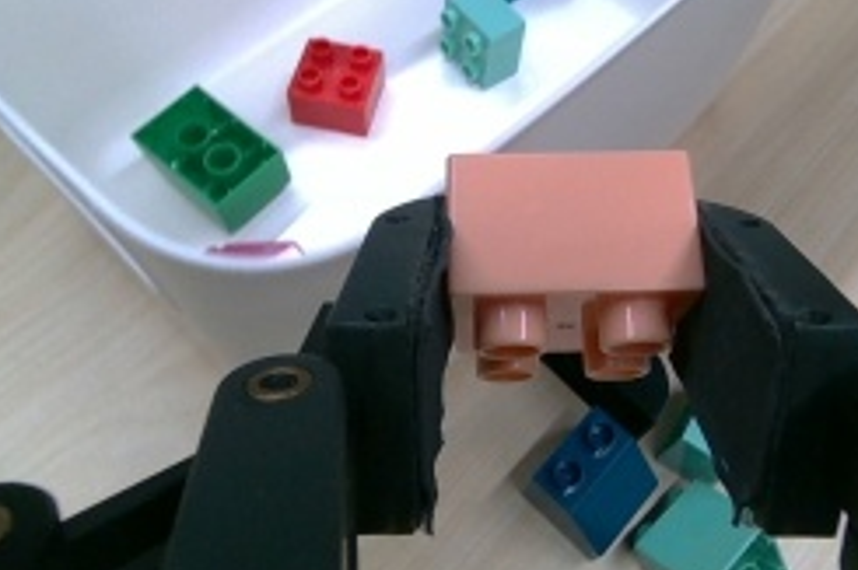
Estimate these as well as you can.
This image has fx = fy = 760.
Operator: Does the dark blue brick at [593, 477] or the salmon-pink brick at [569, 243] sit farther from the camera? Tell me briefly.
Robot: Probably the dark blue brick.
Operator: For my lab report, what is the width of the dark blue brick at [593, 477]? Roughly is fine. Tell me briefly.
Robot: 0.03 meters wide.
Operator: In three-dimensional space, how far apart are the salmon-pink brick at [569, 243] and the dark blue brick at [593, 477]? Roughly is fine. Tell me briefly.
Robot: Best guess: 0.17 meters.
